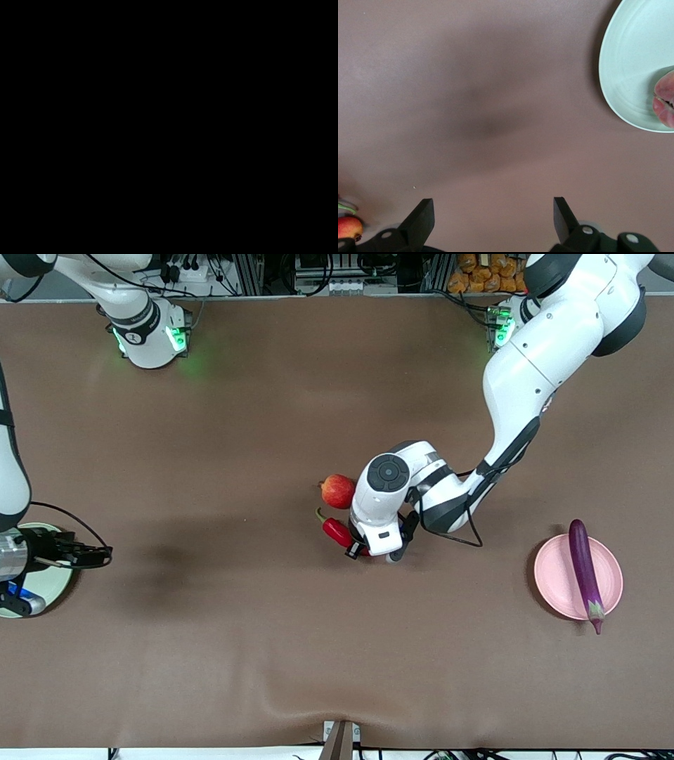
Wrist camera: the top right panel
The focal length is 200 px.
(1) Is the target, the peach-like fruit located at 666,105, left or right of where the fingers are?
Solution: right
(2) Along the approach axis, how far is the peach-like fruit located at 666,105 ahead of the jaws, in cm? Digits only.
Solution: 10.3
